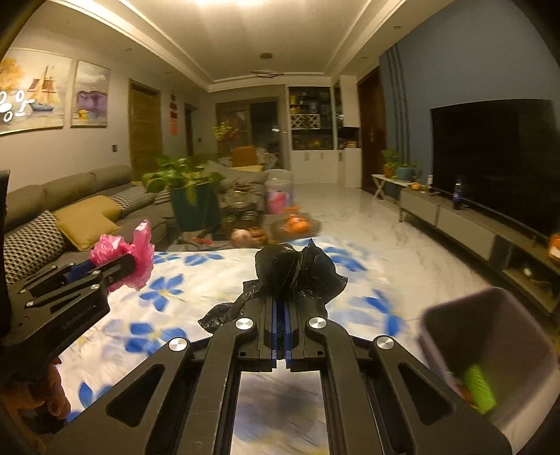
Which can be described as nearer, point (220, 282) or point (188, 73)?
point (220, 282)

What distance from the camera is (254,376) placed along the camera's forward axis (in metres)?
0.185

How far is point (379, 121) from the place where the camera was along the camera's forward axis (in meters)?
3.177

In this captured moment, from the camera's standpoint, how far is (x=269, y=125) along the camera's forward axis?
4783 mm

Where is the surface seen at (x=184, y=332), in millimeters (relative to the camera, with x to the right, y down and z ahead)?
(-126, 138, 245)

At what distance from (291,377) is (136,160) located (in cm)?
326.6

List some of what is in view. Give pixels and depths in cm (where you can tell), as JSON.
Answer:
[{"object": "dark trash bin", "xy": [486, 360]}, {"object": "crumpled black plastic bag", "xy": [294, 271], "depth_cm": 10.9}]

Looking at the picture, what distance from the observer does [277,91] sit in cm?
439.6

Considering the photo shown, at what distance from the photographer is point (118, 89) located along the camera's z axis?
5.726 feet

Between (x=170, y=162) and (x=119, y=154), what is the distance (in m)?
2.325

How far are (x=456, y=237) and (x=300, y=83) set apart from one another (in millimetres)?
4622

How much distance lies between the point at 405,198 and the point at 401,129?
123.6 cm

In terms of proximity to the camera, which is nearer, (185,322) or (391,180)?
(185,322)

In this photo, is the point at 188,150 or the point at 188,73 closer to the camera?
the point at 188,73

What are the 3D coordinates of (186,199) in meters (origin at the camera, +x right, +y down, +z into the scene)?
(-0.296, -0.094, 0.643)

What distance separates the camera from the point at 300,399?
15.4cm

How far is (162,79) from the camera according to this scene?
2.757 m

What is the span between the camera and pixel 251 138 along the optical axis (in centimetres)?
490.4
